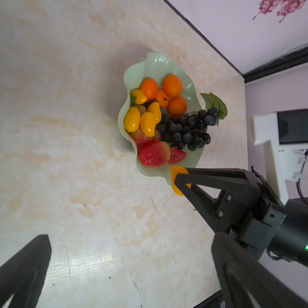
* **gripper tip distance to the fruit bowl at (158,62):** 31.5 cm
